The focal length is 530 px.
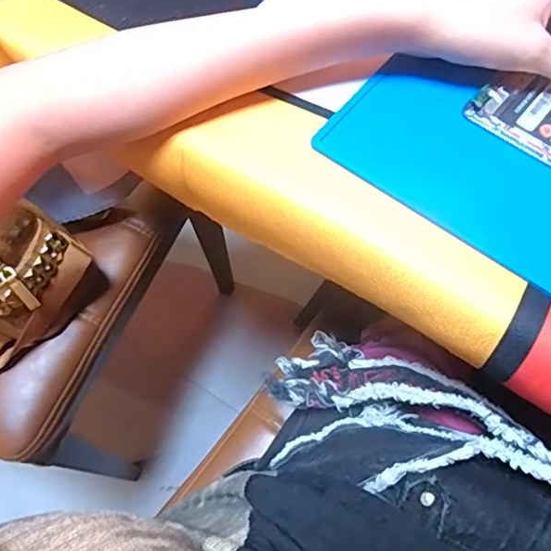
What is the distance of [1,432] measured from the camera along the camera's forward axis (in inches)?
22.65

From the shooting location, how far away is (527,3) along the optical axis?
0.287 m

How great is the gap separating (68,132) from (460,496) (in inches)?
12.26

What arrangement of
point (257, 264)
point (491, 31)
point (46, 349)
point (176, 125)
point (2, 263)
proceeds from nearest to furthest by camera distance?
point (491, 31), point (176, 125), point (2, 263), point (46, 349), point (257, 264)

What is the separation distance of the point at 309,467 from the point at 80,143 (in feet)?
0.842

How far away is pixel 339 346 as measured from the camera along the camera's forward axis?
0.440m

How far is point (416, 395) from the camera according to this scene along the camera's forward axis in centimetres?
35.8

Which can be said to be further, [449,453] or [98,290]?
[98,290]

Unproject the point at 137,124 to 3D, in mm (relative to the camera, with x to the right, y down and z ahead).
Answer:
(-80, -88, 306)

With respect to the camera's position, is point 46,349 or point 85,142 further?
point 46,349

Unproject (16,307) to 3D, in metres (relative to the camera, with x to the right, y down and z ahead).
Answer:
(-0.251, 0.030, 0.524)

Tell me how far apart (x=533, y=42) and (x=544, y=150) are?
61 mm

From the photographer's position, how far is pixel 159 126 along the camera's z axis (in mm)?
316

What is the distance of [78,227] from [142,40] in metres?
0.386

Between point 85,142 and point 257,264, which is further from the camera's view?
point 257,264

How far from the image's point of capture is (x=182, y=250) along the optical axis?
1.105m

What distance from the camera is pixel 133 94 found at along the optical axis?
11.52 inches

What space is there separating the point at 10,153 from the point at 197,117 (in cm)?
10.6

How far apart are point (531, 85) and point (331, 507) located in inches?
11.27

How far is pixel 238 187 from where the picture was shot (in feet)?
1.031

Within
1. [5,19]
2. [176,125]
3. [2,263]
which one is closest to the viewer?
[176,125]

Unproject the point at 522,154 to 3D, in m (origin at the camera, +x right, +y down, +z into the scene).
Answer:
(0.145, -0.071, 0.300)

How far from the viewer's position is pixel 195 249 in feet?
3.675
